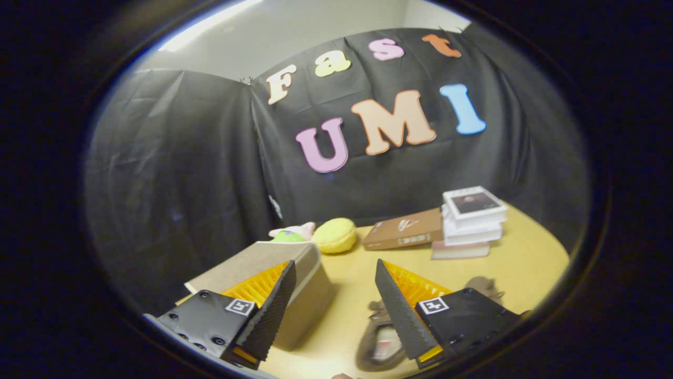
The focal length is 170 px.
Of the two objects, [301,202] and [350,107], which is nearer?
[350,107]

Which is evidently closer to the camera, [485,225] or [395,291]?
[395,291]

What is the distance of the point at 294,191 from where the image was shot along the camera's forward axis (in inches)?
42.13

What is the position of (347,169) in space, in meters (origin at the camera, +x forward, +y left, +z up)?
(0.907, -0.034, 0.161)

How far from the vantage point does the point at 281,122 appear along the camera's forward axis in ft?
3.239

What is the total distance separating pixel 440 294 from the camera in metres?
0.077

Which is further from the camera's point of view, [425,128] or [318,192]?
[318,192]

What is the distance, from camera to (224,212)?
29.00 inches

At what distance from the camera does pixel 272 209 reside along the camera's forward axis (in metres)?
1.059

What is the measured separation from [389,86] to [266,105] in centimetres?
85.4

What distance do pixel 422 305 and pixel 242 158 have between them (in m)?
1.096

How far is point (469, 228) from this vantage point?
14.42 inches

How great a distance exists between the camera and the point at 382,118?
2.482 feet

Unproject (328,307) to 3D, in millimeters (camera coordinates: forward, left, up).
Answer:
(321, 29, -294)

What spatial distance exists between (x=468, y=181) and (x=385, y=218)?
1.620 ft

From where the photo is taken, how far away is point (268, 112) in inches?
39.82

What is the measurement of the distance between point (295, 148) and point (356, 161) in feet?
1.322
